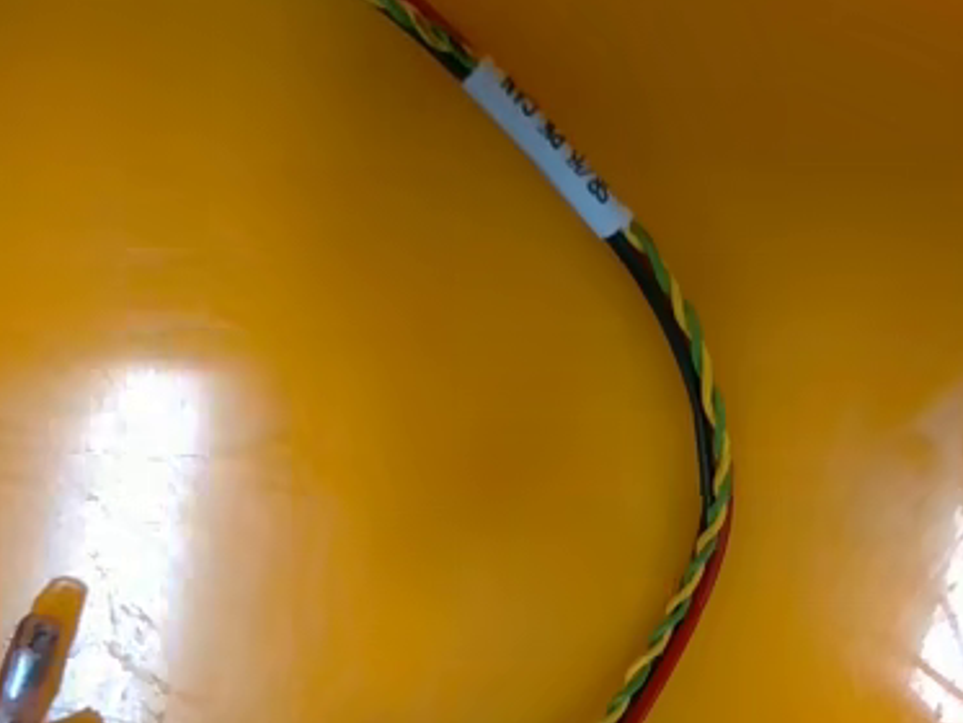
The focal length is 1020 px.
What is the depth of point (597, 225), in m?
0.115
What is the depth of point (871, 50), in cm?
11.6
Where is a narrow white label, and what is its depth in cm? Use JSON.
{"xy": [489, 86], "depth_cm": 10.9}
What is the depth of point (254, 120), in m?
0.112
